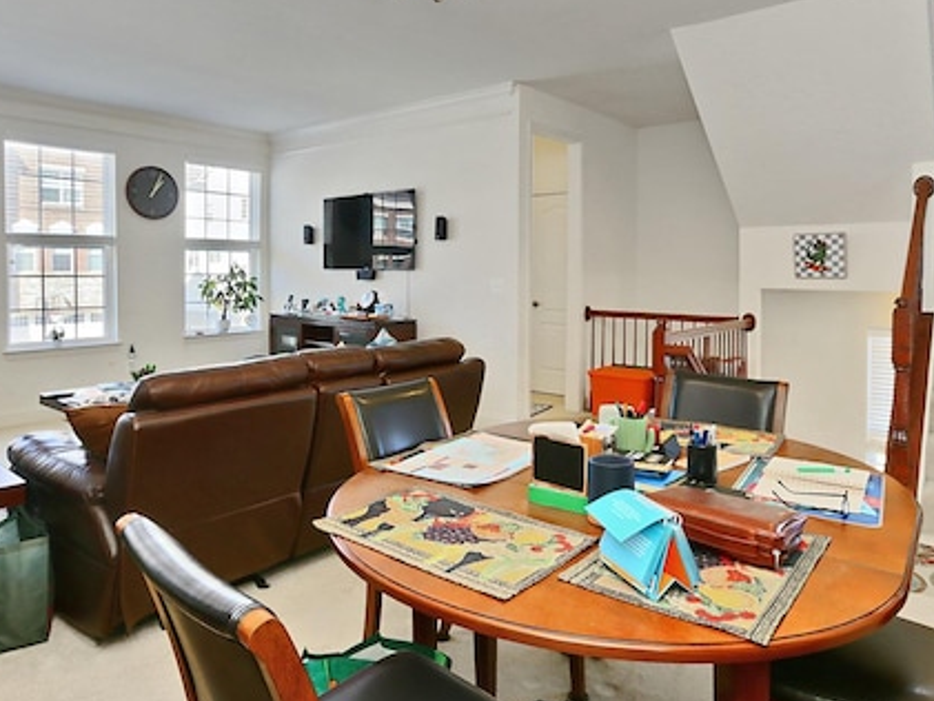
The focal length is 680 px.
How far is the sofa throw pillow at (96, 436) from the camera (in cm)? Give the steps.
Edge pixels: (66, 410), (127, 410)
Actual size ≈ 21.2 cm
Apparent size = 127 − 66 = 61 px
Distance from the camera = focal length × actual size ÷ apparent size = 680 × 21.2 ÷ 61 = 236.3 cm
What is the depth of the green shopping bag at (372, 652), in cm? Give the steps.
Edge pixels: (309, 680), (445, 653)
Actual size ≈ 34.1 cm
Apparent size = √((445 − 309)² + (680 − 653)²) = 139 px
Distance from the camera = focal length × actual size ÷ apparent size = 680 × 34.1 ÷ 139 = 166.8 cm
